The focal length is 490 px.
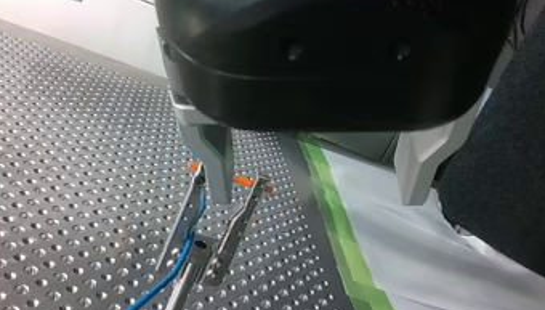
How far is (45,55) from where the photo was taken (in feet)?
2.318

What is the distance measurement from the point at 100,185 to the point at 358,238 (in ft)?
1.005

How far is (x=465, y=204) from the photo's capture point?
851mm

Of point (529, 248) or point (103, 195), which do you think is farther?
point (529, 248)

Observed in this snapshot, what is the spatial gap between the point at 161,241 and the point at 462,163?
618 mm

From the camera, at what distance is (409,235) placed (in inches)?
27.51

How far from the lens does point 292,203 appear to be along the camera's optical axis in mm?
604

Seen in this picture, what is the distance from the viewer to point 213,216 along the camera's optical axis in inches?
19.66

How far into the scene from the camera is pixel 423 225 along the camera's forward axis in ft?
2.539

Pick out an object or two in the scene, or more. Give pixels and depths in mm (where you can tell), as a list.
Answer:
- blue cable (146, 296)
- orange-tipped clip (239, 224): 219 mm

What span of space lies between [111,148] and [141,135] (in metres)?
0.064

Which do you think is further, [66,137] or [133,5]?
[133,5]

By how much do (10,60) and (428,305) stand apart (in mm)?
596

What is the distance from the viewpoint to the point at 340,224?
60.6cm

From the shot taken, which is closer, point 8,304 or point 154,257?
point 8,304

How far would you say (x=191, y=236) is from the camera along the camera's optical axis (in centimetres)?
22.3

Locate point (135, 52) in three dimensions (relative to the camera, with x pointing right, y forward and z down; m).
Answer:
(-0.341, 1.231, -0.255)

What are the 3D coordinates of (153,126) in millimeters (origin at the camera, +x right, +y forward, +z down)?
(-155, 638, -37)
